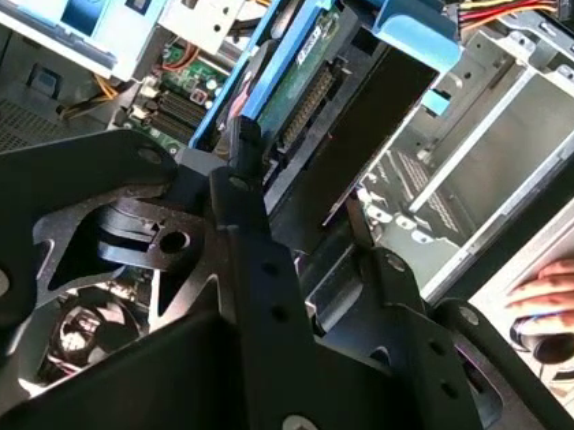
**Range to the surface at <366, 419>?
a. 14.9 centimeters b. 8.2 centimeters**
b. 8.2 centimeters

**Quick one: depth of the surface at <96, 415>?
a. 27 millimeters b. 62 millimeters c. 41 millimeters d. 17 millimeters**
b. 62 millimeters

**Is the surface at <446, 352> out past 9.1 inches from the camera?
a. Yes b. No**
b. No

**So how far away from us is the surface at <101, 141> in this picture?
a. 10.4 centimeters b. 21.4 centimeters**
a. 10.4 centimeters

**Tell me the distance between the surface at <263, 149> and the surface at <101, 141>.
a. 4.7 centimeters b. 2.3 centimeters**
a. 4.7 centimeters

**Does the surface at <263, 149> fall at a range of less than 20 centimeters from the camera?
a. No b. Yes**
b. Yes

